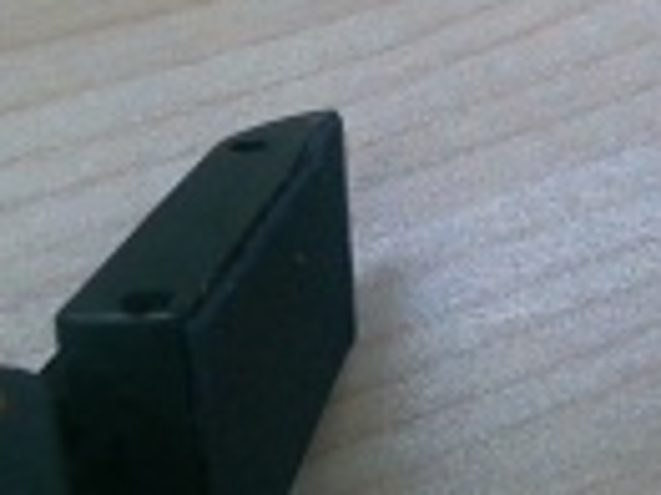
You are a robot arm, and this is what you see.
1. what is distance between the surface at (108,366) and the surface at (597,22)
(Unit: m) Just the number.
0.073
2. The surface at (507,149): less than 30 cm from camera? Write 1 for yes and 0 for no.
1
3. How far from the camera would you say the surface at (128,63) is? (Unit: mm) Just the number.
130
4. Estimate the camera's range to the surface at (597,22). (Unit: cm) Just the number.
12.0
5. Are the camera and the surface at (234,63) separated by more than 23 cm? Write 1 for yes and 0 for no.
0
